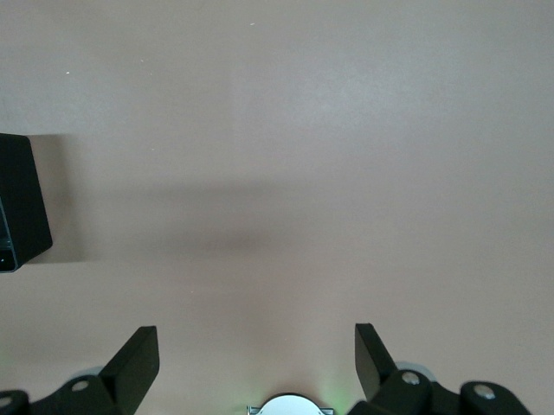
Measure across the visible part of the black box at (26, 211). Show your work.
True span ~ 22.8 cm
Endpoints: (26, 137), (26, 261)
Apparent span = 261 - 137 = 124 px
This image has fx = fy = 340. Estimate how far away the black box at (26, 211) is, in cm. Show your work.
Depth = focal length * true span / apparent span = 340 * 22.8 / 124 = 62.5 cm
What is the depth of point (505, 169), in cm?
59.4
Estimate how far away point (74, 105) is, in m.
0.61
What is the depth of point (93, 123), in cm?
61.8
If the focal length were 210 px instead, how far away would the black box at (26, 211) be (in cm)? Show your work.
Depth = focal length * true span / apparent span = 210 * 22.8 / 124 = 38.6 cm
